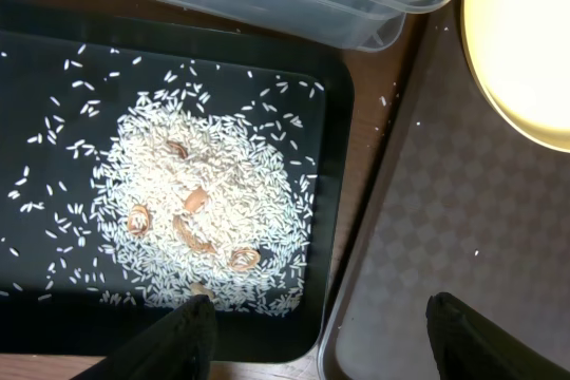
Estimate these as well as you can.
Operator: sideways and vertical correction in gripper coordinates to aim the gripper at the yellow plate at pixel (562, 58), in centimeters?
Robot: 16.6 centimeters to the right, 5.1 centimeters up.
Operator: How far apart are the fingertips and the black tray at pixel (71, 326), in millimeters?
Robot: 210 millimeters.
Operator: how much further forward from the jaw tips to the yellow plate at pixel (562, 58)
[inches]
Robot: 7.0 inches.
